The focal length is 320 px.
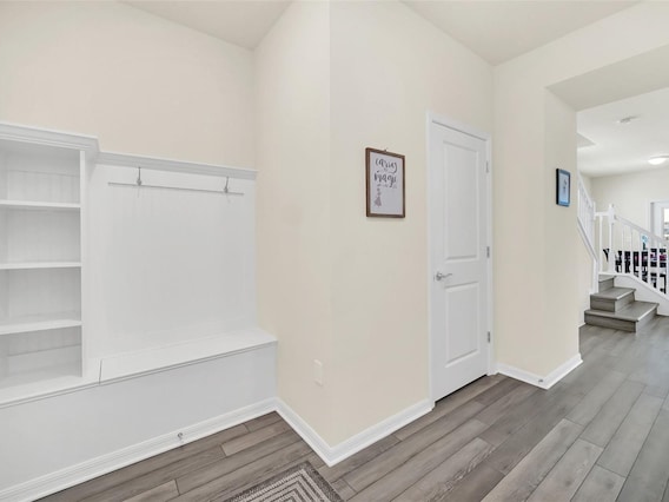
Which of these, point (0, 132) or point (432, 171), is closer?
point (0, 132)

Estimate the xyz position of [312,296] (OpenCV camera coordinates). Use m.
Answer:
(-0.13, 0.27, 1.92)

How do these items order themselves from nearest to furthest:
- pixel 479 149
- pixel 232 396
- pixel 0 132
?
pixel 0 132 → pixel 232 396 → pixel 479 149

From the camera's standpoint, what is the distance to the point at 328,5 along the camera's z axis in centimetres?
173

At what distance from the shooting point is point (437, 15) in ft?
7.24

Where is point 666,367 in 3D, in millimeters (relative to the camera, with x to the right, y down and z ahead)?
(3053, 1067, 2871)

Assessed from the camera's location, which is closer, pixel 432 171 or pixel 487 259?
pixel 432 171

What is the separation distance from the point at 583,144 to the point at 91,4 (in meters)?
6.34

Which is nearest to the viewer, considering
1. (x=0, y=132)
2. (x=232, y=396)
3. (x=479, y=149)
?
(x=0, y=132)

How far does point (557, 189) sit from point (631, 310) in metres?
3.12

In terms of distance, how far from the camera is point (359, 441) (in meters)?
1.87

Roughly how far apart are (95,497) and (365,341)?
1563 millimetres

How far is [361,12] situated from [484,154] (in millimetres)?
1544

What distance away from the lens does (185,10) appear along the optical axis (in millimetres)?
2143

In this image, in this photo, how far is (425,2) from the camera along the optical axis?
6.88 ft

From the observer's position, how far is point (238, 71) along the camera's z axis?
8.34 ft

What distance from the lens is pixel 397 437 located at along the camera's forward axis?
1.96 m

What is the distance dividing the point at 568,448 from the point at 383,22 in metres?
2.79

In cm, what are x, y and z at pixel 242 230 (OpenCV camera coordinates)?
(-74, -17, 255)

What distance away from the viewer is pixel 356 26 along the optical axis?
1852 millimetres

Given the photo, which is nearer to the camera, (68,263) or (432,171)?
(68,263)

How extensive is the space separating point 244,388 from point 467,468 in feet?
4.75

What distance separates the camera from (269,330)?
2.44 meters
